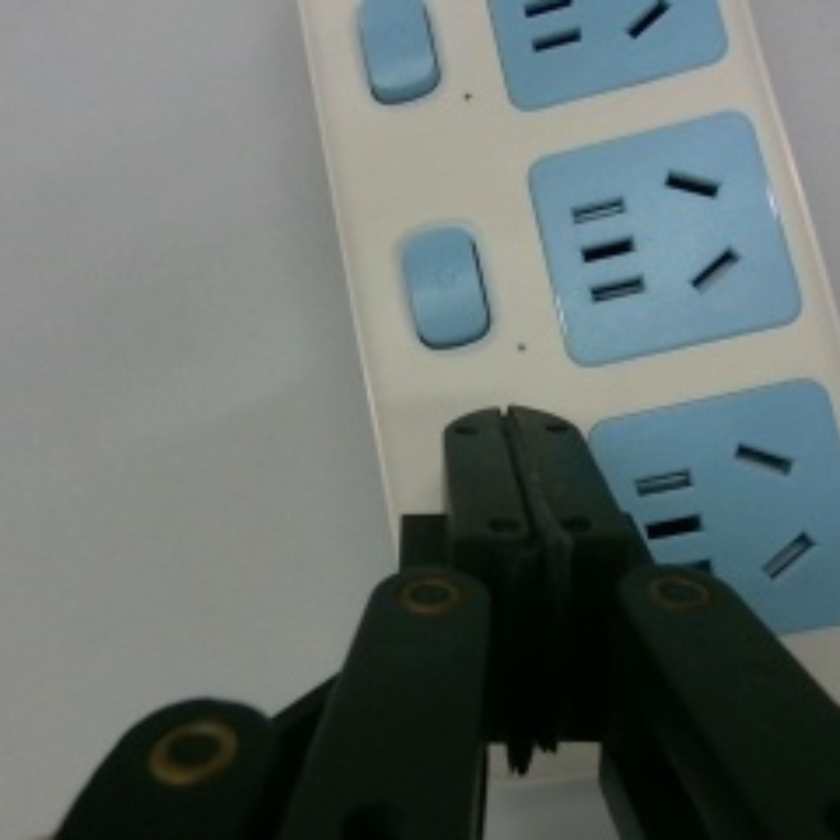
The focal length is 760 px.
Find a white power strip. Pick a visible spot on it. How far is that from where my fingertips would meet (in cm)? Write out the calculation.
Where the fingertips would meet: at (509, 470), depth ≈ 11.4 cm
White power strip: at (586, 271), depth ≈ 11.4 cm
Ahead = object depth − fingertip depth = 11.4 − 11.4 = 0.0 cm
Right of the fingertips ≈ 1.2 cm
Down from the fingertips ≈ -3.0 cm
Distance = √(ahead² + right² + down²) = √(0.0² + 1.2² + (-3.0)²) = 3.2 cm
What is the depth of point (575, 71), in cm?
11.9
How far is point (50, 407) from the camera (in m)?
0.158
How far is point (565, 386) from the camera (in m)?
0.113
